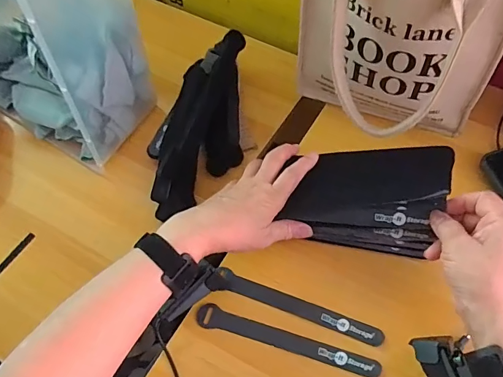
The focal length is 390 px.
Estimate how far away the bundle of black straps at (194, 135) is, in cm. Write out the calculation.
Edge pixels: (238, 31), (161, 221)
True size ≈ 28.3 cm
Size in pixels = √((238 - 161)² + (221 - 31)²) = 205 px
Depth = focal length × true size / size in pixels = 390 × 28.3 / 205 = 53.8 cm
